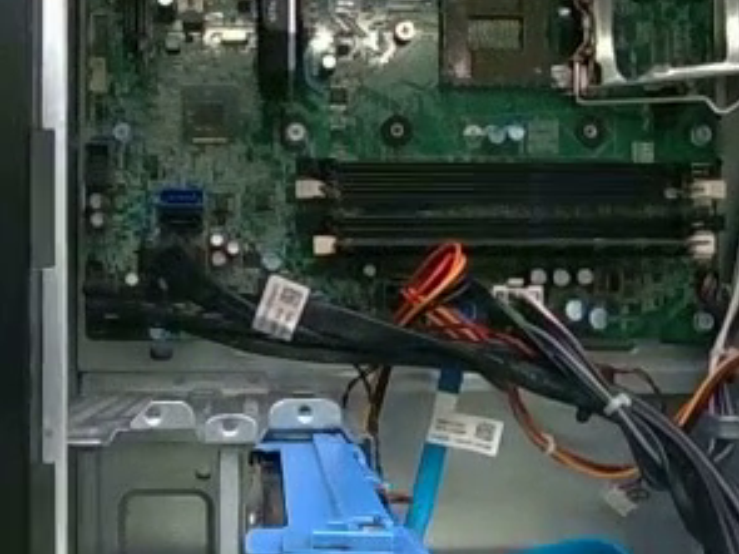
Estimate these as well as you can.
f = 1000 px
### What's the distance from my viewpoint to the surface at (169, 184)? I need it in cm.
37.4 cm.

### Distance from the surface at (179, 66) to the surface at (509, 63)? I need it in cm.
12.7 cm.

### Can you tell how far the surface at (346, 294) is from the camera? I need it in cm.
37.9 cm.

